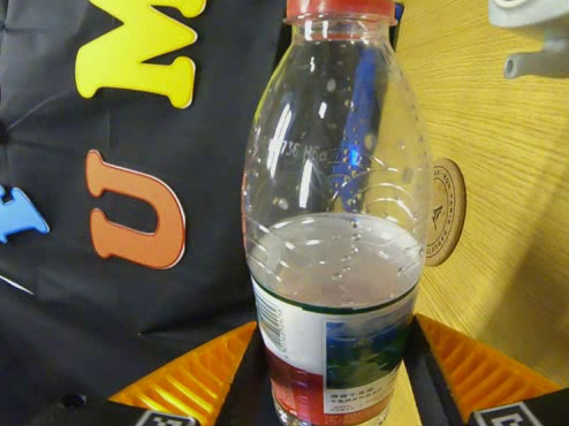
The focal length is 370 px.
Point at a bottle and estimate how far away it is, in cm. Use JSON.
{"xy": [338, 168], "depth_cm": 9.3}
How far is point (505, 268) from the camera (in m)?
0.205
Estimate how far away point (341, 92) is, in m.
0.093
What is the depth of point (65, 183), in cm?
69.7
